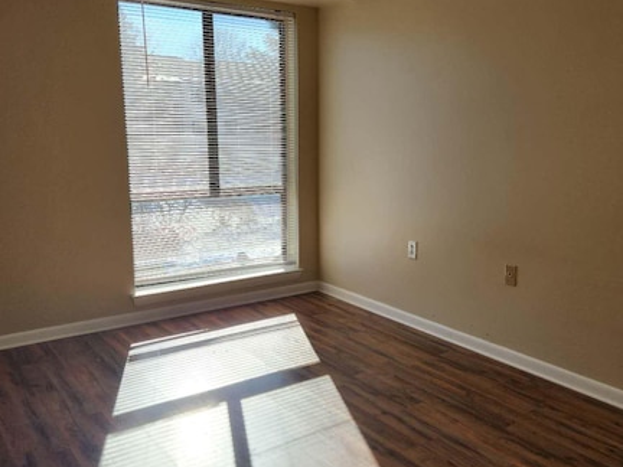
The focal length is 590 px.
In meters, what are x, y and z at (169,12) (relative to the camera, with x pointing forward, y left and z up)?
(3.78, 0.88, 1.38)

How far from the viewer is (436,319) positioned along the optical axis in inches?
142

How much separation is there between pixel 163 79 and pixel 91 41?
469 millimetres

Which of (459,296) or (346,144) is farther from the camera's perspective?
(346,144)

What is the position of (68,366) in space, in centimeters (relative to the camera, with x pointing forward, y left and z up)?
(321, 128, -71)

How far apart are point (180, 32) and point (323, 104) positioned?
1.12 meters

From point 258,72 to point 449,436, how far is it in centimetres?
283

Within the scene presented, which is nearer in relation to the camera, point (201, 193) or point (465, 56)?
point (465, 56)

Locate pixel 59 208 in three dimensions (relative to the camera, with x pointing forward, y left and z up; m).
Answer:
(3.56, 1.47, 0.15)

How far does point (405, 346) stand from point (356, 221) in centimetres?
112

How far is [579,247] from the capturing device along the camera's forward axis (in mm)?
2753

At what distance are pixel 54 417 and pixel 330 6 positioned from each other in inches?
123

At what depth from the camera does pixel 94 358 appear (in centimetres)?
333

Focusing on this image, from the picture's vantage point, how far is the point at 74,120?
3.54m

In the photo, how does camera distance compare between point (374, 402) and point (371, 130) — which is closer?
point (374, 402)

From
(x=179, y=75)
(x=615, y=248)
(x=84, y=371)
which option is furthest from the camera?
(x=179, y=75)

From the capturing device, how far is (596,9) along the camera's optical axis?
257 cm

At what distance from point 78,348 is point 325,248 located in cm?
190

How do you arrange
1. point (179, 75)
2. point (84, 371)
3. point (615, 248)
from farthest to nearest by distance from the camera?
point (179, 75) → point (84, 371) → point (615, 248)

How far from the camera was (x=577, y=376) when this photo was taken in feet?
9.21

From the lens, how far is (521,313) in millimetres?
3075

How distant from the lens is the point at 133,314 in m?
3.90

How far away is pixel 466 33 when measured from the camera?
10.5 ft
